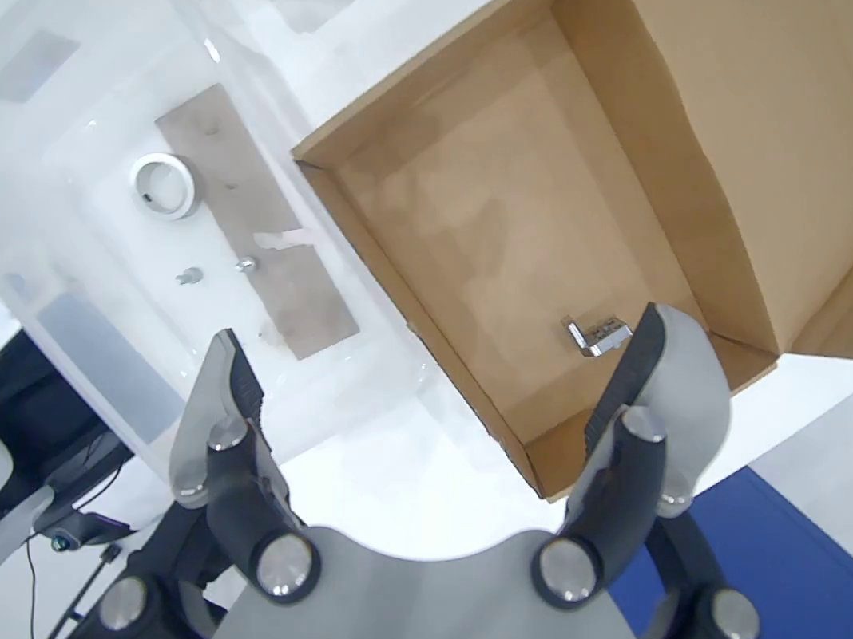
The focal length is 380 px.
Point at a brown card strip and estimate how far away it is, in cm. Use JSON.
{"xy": [297, 296], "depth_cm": 31.6}
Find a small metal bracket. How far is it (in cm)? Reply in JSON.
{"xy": [595, 336], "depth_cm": 32.1}
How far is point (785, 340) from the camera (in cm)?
27.6
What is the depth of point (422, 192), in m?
0.293
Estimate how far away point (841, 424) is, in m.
1.090
